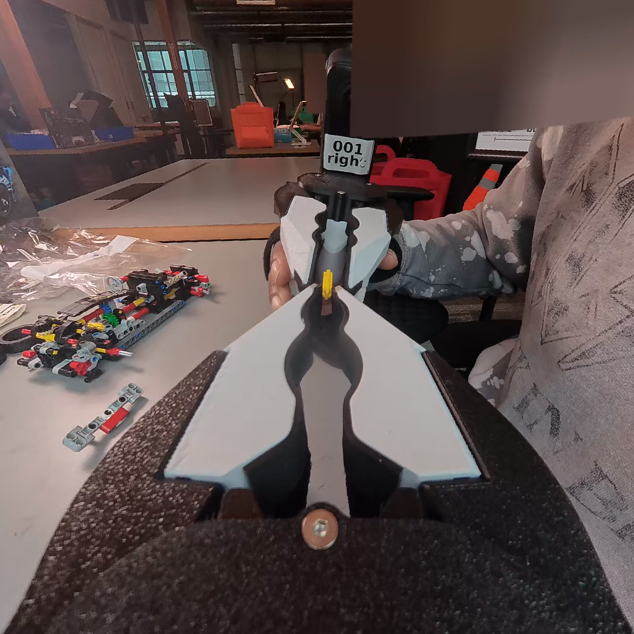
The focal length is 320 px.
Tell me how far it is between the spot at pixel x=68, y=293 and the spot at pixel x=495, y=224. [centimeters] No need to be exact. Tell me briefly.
Straight line: 60 cm.
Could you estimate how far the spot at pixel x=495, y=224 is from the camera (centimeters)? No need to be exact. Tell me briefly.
The depth is 35 cm.
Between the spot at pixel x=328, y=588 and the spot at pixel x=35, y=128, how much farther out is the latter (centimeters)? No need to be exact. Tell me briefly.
302 cm more distance.
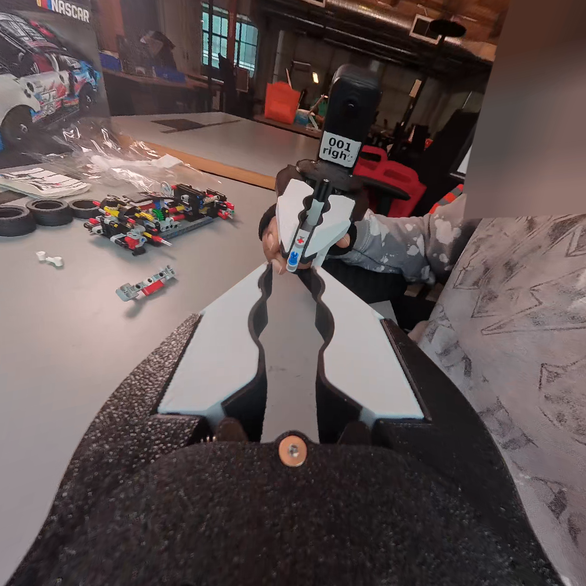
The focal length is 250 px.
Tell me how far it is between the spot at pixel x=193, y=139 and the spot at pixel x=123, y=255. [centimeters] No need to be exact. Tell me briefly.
Straight line: 62 cm.
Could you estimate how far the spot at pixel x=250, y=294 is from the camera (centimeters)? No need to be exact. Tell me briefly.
The depth is 11 cm.
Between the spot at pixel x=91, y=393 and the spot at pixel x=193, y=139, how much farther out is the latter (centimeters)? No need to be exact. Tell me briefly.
58 cm more distance.
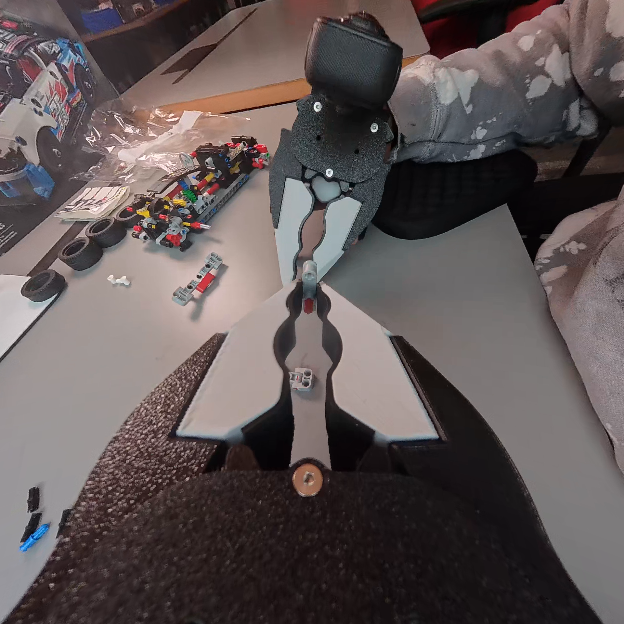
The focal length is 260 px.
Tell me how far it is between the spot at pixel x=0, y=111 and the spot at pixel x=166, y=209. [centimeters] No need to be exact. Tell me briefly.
Straight line: 35 cm.
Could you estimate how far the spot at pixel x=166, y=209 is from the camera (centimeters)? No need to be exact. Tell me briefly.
The depth is 31 cm.
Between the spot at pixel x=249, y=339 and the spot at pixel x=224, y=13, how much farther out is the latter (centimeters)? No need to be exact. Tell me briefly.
320 cm more distance.
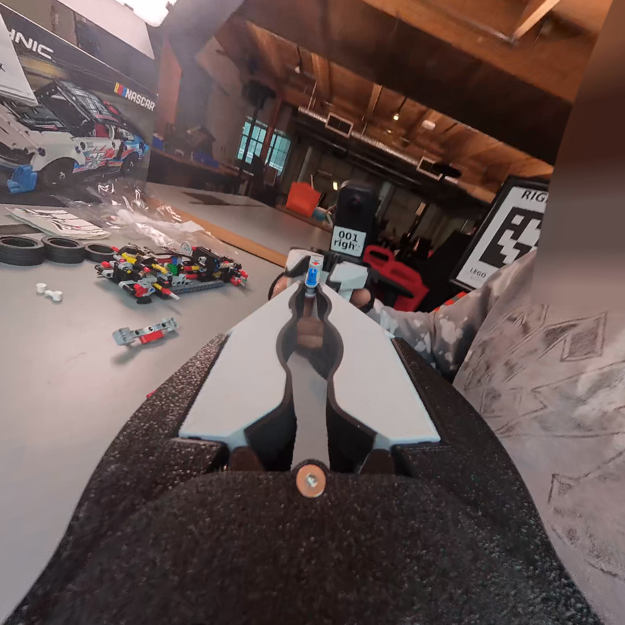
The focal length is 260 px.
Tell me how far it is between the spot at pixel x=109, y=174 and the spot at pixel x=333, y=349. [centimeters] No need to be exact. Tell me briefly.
Straight line: 71 cm.
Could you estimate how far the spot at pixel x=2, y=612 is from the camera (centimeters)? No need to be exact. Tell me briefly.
The depth is 11 cm.
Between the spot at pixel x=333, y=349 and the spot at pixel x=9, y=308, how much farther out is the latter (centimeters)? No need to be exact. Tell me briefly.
15 cm more distance.
